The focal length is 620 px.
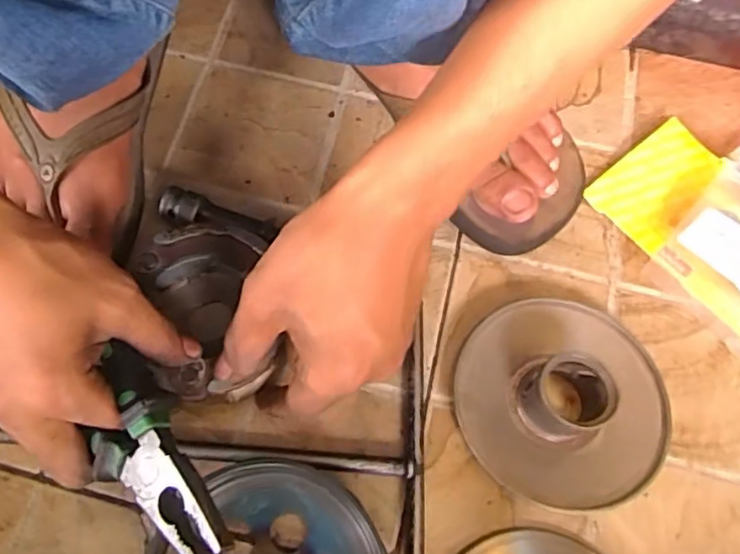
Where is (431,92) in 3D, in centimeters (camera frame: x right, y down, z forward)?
(2.5, -7.7, 26.4)

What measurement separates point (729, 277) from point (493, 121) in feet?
0.765

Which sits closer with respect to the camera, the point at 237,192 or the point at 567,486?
the point at 567,486

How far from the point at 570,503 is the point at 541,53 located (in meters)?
0.242

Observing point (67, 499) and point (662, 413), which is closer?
point (67, 499)

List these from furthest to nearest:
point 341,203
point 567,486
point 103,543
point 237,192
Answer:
1. point 237,192
2. point 567,486
3. point 103,543
4. point 341,203

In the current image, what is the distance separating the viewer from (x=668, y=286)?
416mm

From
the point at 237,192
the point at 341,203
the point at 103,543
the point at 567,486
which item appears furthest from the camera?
the point at 237,192

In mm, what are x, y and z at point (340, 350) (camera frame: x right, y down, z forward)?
(-14, 33, 277)

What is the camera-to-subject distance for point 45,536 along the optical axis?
315 mm

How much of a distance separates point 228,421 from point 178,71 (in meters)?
0.257

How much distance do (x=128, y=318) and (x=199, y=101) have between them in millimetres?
212

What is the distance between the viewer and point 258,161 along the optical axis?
1.371 ft

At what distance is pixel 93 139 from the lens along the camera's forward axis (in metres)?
0.355

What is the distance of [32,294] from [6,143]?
15.9cm

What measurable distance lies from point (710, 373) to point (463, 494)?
0.169 meters

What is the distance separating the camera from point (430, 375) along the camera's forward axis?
1.233 ft

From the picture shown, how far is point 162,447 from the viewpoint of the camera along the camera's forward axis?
269 millimetres

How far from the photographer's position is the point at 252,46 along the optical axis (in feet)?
1.483

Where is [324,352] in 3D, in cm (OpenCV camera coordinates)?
(-2.1, 3.3, 27.5)

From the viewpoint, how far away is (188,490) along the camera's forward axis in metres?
0.259

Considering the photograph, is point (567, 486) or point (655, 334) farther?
point (655, 334)

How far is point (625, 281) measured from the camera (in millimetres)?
419
